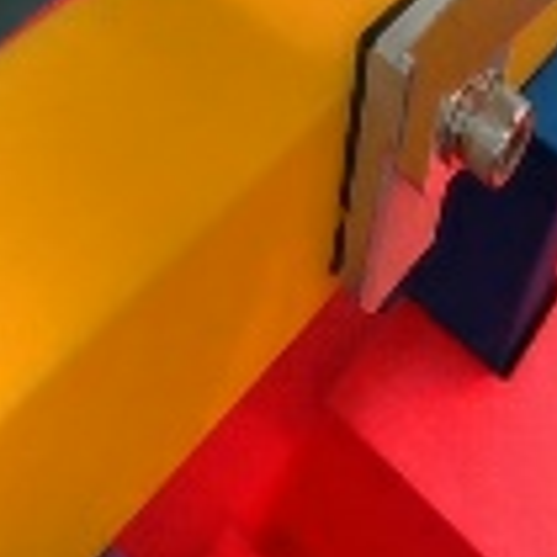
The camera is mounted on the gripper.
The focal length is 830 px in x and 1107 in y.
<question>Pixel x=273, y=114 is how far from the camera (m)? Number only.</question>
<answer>0.111</answer>
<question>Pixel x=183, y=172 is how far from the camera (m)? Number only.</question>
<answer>0.104</answer>
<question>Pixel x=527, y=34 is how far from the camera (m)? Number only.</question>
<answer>0.156</answer>
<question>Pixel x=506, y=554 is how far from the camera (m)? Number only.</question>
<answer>0.187</answer>
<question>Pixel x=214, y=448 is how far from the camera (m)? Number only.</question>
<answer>0.206</answer>
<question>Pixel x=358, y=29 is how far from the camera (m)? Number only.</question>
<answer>0.121</answer>
